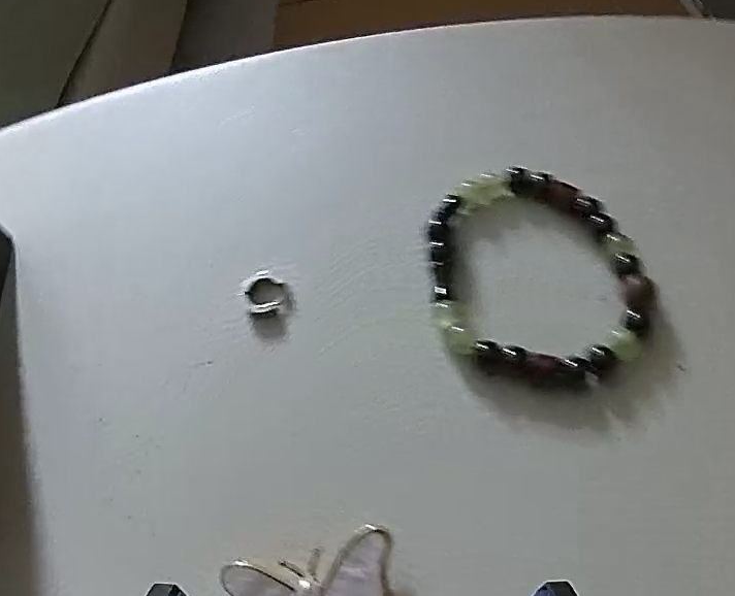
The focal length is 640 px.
Prompt: Which of the spot at (113, 147) and the white table at (657, 550) is at the front, depth-wise?
Response: white table at (657, 550)

Prompt: The spot at (382, 102) — depth, in mm? Leave out the unit.
Response: 205

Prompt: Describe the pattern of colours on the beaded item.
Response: It has shiny black beads mixed with pale green and brownish-red ones.

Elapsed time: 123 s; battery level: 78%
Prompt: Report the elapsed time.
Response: 123 s

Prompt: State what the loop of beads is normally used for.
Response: Wearing on the wrist as jewellery

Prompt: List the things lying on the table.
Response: A beaded bracelet, a small metal ring-shaped piece, and a butterfly ornament

Prompt: The spot at (293, 558) is how far from the camera, in mm? Leave out the unit.
Response: 136

Prompt: Which one is less deep in the scene, the spot at (209, 463) or the spot at (355, 92)?
Response: spot at (209, 463)

